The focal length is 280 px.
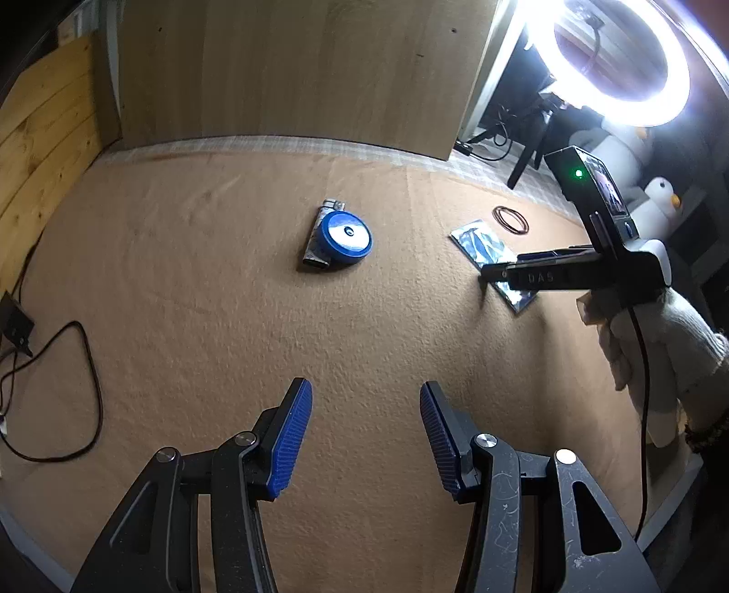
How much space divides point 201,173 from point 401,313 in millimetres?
289

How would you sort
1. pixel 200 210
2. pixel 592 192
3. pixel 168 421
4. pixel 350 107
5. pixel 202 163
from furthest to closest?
pixel 350 107
pixel 202 163
pixel 200 210
pixel 168 421
pixel 592 192

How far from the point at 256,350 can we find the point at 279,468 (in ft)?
0.427

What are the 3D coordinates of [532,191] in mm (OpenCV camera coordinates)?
(292, -210, 398)

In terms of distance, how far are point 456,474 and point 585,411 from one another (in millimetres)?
258

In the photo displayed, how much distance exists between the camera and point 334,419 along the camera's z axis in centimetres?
17.8

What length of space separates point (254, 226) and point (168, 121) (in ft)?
0.947

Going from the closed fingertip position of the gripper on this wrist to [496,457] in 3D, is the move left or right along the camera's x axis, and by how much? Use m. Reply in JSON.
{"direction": "right", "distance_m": 0.037}

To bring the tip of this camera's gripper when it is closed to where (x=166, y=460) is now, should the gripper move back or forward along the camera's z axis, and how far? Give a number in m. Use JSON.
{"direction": "back", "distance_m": 0.071}

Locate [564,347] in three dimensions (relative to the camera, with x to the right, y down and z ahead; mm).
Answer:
(212, 39, 245)

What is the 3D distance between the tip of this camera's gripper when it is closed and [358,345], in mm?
77

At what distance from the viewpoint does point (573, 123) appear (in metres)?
0.362

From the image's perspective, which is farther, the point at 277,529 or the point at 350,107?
the point at 350,107

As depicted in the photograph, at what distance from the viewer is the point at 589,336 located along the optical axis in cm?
26.2

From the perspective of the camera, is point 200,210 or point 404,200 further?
point 404,200

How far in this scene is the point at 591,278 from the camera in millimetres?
139

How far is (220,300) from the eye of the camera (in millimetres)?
201

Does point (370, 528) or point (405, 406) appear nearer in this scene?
point (370, 528)

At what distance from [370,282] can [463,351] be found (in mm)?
97

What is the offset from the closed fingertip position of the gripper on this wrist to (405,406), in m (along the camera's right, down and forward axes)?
(0.028, 0.033, 0.060)

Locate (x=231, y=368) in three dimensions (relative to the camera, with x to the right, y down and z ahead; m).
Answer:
(-0.095, 0.040, 0.179)

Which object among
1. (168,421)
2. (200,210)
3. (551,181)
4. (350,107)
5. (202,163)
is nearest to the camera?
(168,421)

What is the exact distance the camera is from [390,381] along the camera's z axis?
19.8 cm

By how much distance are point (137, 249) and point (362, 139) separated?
320mm

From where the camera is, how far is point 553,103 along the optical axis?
0.932 feet

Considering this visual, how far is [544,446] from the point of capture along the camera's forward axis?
19.0 centimetres

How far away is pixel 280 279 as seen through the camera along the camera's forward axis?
22.0cm
